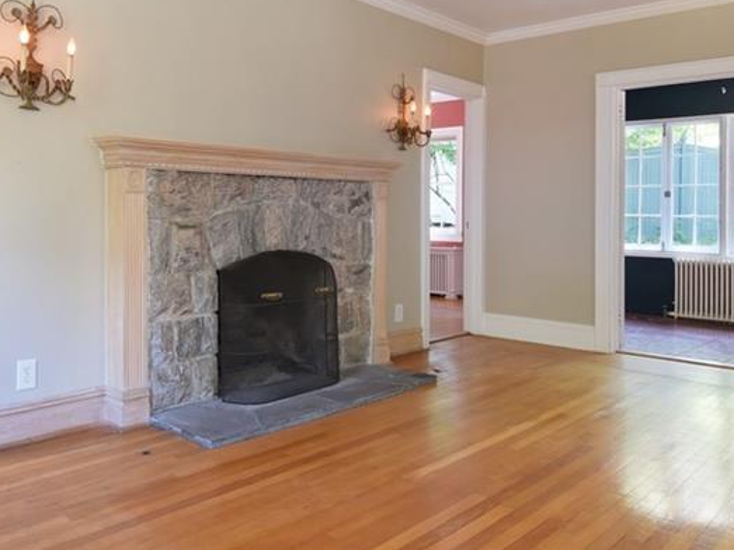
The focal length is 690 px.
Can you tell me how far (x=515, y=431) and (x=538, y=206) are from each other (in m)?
2.79

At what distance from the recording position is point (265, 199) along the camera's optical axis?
3.90 m

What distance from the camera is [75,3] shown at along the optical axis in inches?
117

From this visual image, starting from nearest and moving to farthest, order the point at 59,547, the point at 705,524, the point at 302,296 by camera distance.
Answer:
the point at 59,547
the point at 705,524
the point at 302,296

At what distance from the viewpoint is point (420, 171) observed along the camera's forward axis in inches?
211

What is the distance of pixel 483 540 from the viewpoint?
2.39 meters

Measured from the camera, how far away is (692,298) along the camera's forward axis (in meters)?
7.52

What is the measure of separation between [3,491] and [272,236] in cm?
198

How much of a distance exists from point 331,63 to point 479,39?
197 centimetres

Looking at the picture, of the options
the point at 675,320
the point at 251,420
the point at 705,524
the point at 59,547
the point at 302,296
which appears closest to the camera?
the point at 59,547

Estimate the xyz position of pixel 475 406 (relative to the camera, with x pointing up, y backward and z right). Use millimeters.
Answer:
(-705, -4003, 562)

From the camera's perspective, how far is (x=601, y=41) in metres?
5.54

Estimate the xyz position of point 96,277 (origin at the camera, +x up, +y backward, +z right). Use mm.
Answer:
(-12, -3197, -1322)

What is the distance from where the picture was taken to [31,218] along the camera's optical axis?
2909 millimetres

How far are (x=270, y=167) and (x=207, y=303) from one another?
86 centimetres

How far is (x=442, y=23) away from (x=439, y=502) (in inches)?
157

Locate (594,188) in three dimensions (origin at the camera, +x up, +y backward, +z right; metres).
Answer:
(0.69, -5.64, 1.72)

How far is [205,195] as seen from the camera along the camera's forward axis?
3538 mm

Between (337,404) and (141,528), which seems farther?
(337,404)

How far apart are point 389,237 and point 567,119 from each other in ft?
6.08

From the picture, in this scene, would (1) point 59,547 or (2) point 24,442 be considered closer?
(1) point 59,547

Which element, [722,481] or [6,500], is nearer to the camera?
[6,500]

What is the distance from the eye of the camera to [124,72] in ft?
10.6
